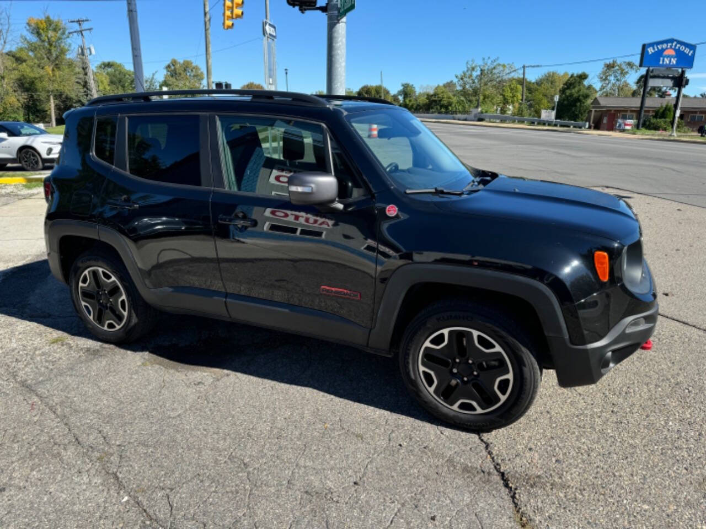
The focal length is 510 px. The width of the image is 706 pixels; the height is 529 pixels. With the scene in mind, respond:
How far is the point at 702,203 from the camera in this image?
959cm

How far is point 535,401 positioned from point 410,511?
1.25 meters

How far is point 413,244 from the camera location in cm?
274

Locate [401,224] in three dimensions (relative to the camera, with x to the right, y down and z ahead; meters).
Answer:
(0.27, -0.22, 2.79)

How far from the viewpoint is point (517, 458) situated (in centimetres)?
270

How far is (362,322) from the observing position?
3.01m

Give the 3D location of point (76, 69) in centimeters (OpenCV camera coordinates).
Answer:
(-3091, -2185, 5694)

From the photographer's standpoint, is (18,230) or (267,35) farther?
(267,35)

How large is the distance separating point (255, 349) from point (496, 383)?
1.91 meters

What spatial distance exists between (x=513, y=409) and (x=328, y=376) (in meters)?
1.28

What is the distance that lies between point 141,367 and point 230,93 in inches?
80.4

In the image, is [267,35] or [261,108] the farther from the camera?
[267,35]

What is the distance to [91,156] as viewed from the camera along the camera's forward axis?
12.4ft

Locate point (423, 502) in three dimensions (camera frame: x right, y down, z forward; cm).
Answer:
(33, 112, 240)

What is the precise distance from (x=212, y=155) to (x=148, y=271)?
37.9 inches

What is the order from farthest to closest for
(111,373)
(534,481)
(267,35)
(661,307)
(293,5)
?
(267,35), (293,5), (661,307), (111,373), (534,481)

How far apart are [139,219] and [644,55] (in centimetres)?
5927

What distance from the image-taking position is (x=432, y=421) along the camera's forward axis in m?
3.03

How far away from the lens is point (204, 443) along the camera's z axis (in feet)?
9.29

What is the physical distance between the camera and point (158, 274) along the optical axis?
357cm

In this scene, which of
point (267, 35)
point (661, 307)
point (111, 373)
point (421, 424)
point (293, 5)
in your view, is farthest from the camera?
point (267, 35)

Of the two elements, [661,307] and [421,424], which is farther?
[661,307]

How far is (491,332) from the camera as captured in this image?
2686 mm
